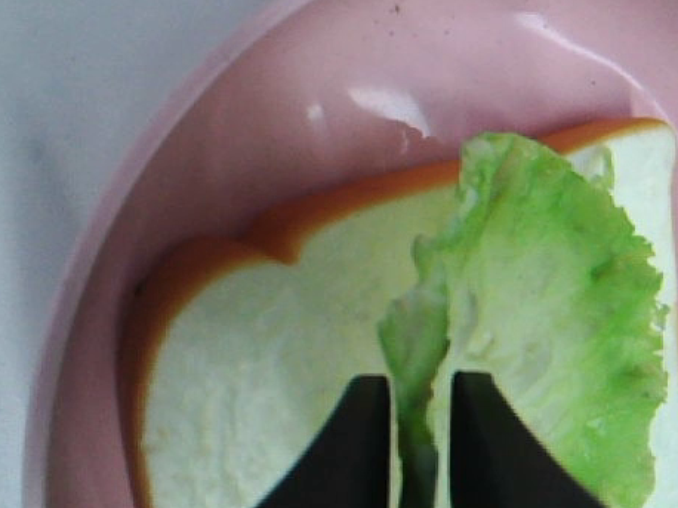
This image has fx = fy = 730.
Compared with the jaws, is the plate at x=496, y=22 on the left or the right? Right.
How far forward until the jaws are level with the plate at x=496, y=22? 2.8in.
